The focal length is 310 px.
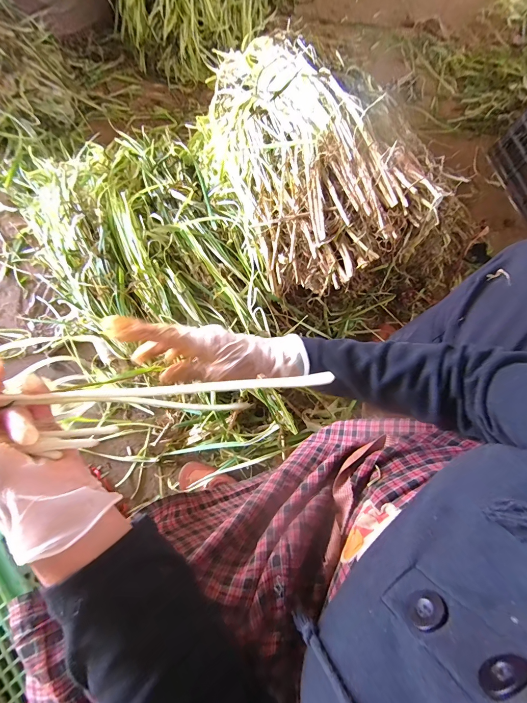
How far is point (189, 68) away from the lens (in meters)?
1.063

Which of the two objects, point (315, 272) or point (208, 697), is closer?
point (208, 697)

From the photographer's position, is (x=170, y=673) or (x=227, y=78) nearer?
(x=170, y=673)

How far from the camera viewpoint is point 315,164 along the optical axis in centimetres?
56.4

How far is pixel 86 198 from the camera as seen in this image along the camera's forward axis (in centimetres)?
71.1

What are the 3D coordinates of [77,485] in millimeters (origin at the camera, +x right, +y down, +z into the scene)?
(-136, 98, 227)

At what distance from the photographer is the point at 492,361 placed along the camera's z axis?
0.967 feet

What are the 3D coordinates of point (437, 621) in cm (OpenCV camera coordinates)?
(9.7, 15.1, 17.4)

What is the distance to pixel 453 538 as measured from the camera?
20.8 centimetres

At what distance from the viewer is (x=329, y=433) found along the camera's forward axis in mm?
519

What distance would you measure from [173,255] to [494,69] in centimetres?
141.4

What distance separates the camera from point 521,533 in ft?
0.603

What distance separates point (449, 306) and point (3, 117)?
1.250 meters

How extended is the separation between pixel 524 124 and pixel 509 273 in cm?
98.1

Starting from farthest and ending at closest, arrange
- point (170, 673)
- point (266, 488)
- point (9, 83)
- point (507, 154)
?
point (507, 154) > point (9, 83) > point (266, 488) > point (170, 673)

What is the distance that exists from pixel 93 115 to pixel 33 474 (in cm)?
121.8

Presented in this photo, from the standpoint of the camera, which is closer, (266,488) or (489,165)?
(266,488)

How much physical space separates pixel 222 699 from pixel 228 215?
767 millimetres

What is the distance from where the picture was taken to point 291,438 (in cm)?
64.8

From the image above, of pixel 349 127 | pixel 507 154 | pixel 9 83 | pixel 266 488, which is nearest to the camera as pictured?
pixel 266 488

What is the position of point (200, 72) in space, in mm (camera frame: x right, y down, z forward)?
(-217, -960, 1075)

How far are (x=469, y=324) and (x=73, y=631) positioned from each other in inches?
20.13

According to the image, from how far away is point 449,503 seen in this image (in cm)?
22.5
